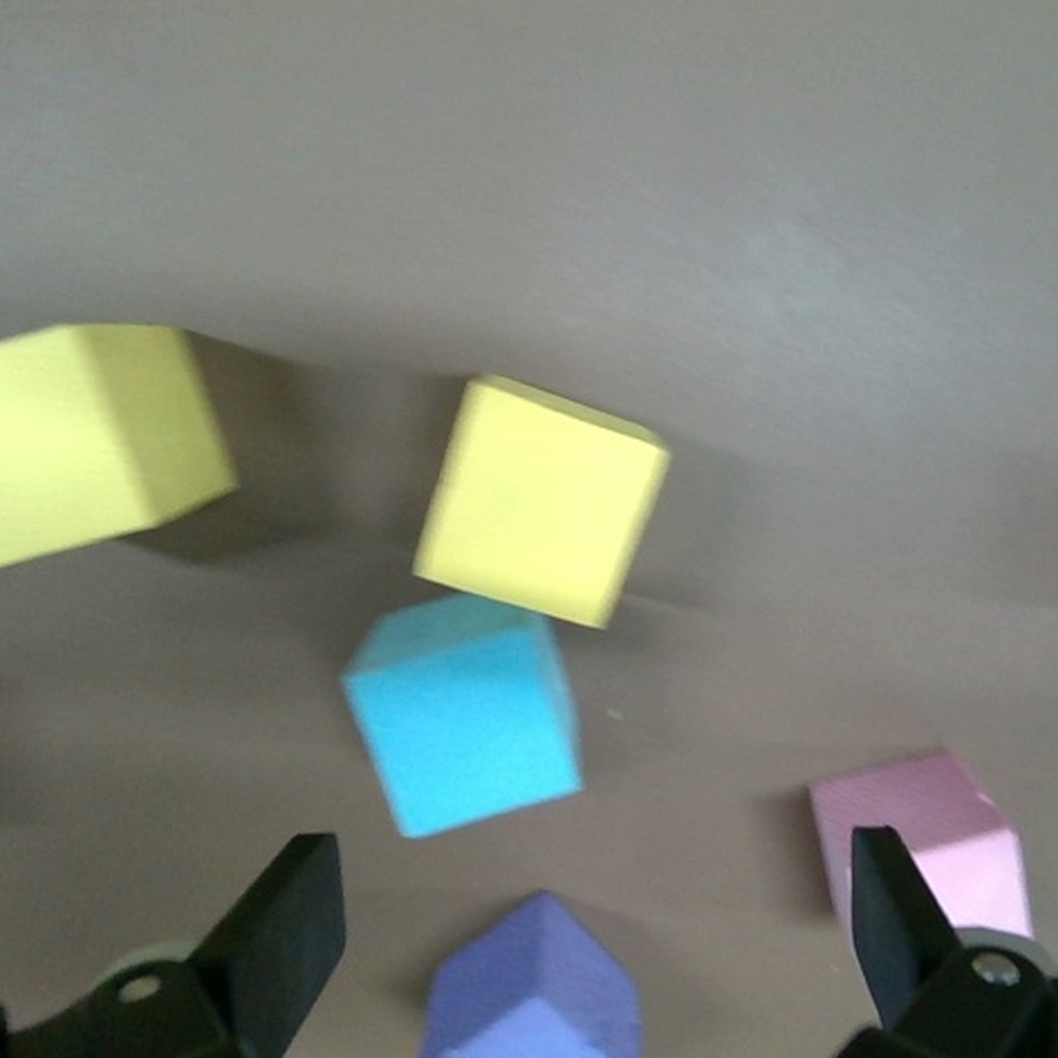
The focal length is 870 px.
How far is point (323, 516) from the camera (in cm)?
31.6
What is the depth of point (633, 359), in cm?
31.2
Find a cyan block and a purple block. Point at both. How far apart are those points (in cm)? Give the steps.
Cyan block: at (465, 713), depth ~ 27.1 cm
Purple block: at (532, 991), depth ~ 30.5 cm
Gap across the image ~ 10.8 cm
Depth gap = 30.5 - 27.1 = 3.4 cm
Distance = sqrt(gap across the image**2 + depth gap**2) = sqrt(10.8**2 + 3.4**2) = 11.3 cm
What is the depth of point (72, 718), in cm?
32.5
